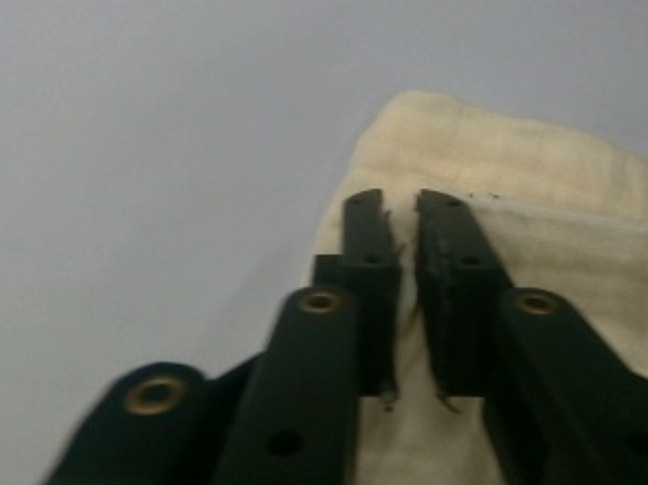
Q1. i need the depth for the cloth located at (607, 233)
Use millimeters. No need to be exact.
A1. 96

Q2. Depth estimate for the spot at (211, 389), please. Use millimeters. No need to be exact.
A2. 64

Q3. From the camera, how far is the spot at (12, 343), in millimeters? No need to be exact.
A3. 119

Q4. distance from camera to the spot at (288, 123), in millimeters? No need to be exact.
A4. 138

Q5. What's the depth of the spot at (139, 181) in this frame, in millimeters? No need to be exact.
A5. 134

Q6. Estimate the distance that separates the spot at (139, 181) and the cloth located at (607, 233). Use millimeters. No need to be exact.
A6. 117

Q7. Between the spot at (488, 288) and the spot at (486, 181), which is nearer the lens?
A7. spot at (488, 288)

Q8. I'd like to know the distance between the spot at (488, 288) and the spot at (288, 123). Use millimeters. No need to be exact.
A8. 82

